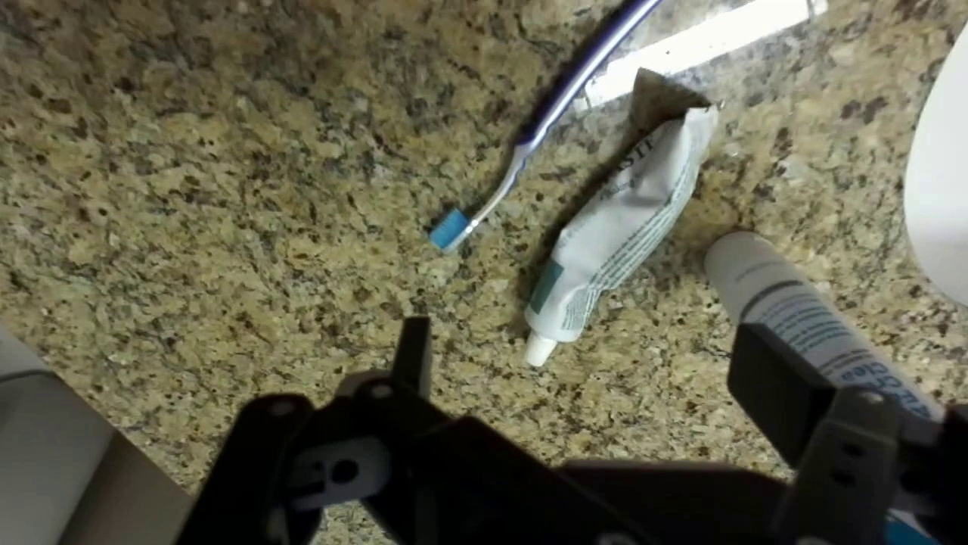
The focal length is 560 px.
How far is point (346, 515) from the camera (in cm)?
46.6
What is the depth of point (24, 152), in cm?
29.6
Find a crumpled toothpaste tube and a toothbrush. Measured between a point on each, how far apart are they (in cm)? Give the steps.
Crumpled toothpaste tube: at (624, 219), depth ≈ 28.1 cm
Toothbrush: at (557, 107), depth ≈ 26.9 cm
Gap across the image ≈ 6.4 cm
Depth gap = 28.1 - 26.9 = 1.2 cm
Distance = √(gap across the image² + depth gap²) = √(6.4² + 1.2²) = 6.5 cm
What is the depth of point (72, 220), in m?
0.317
